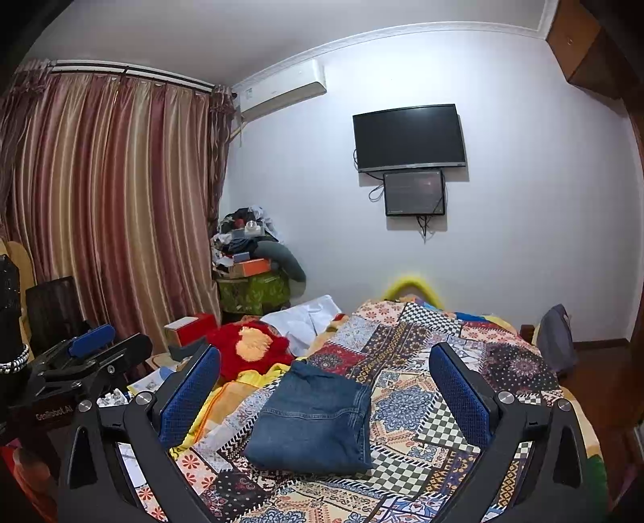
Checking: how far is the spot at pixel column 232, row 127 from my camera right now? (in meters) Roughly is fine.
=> 2.14 m
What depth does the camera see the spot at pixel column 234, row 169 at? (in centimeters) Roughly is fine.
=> 224 cm
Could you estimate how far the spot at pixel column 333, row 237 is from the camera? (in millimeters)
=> 1905 mm
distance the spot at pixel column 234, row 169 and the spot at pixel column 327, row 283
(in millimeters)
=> 1481 mm
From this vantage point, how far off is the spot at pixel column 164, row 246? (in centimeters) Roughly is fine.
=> 161 cm
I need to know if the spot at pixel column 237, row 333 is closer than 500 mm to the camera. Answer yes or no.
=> no
